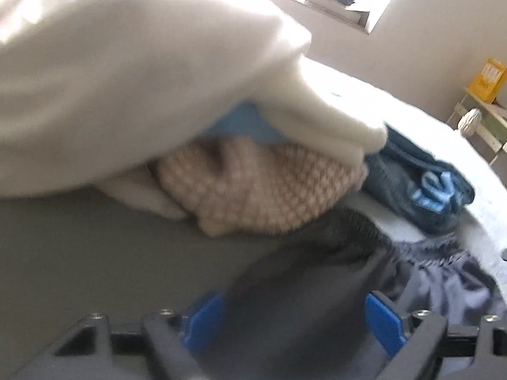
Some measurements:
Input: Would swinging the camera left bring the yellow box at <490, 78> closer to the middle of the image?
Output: no
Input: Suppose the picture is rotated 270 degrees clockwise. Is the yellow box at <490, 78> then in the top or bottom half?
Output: top
